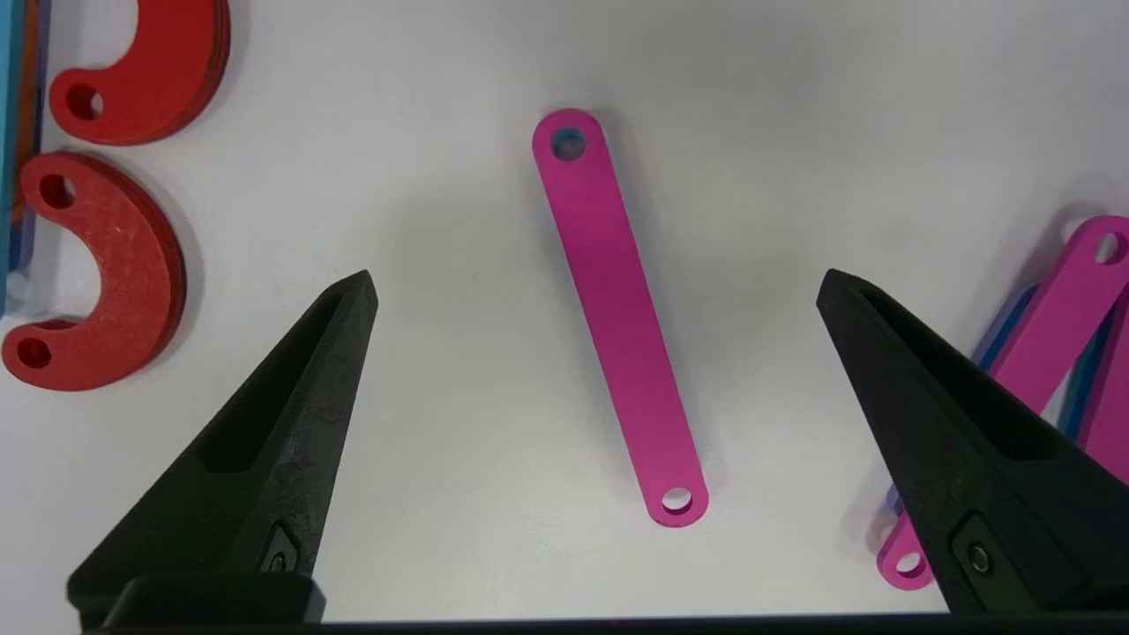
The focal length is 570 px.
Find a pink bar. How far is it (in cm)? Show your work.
Position in the image: (582, 188)
Endpoints: (558, 111), (688, 524)
Apparent size = sqrt((688 - 558)^2 + (524 - 111)^2) = 433 px
Real size: about 13.0 cm
Distance = focal length * real size / apparent size = 570 * 13.0 / 433 = 17.1 cm
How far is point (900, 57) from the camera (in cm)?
16.2
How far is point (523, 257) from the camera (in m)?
0.173
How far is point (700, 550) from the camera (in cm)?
19.3
